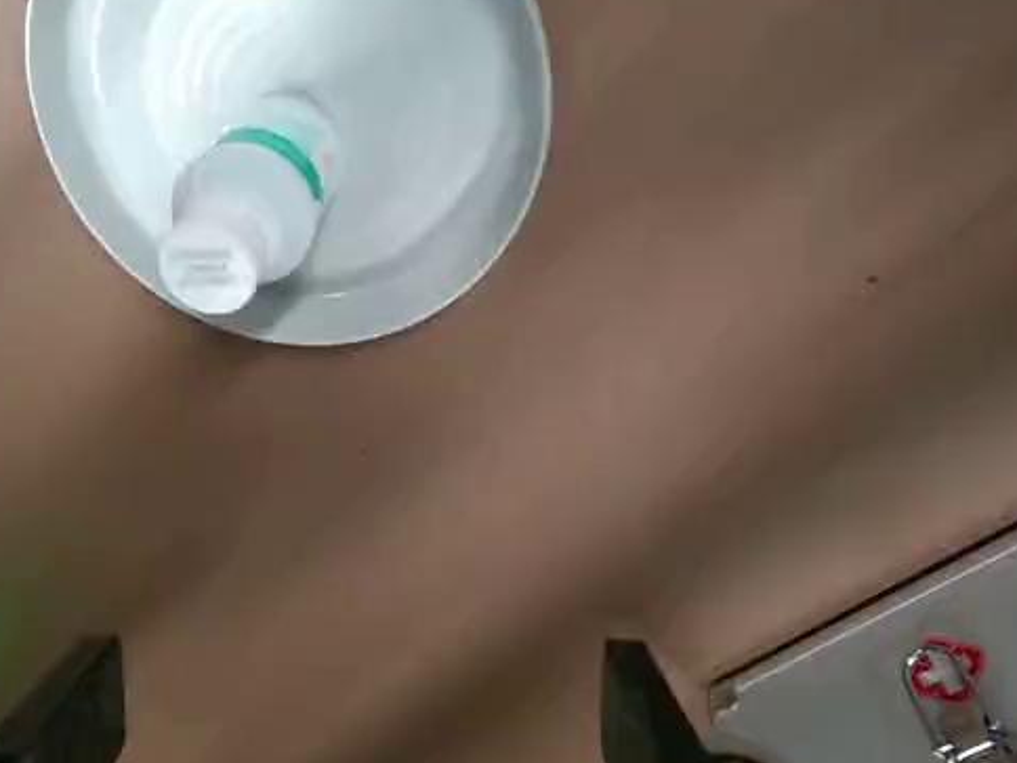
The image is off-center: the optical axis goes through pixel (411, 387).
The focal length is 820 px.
**How is the white bottle positioned relative to the camera? Give its x, y, z in mm, where the axes are x right, y down, z forward.**
(-46, -55, 235)

